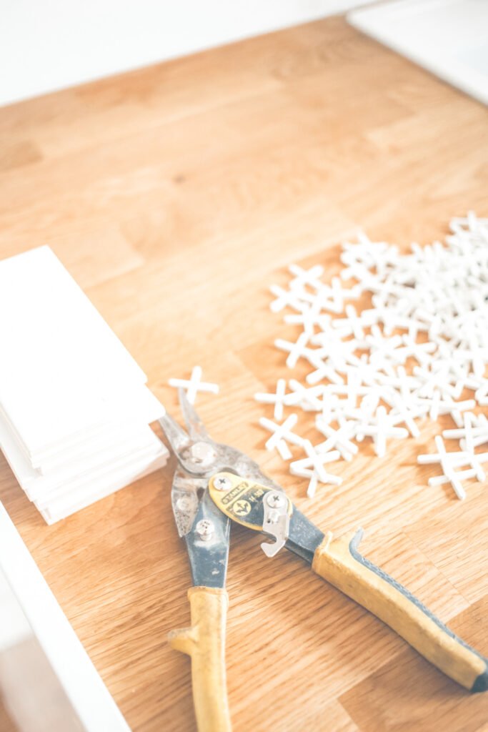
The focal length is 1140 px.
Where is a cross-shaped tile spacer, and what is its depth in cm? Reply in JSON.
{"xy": [193, 385], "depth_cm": 62.6}
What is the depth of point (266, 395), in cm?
62.2
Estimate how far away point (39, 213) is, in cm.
73.9
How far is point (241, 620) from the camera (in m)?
0.536
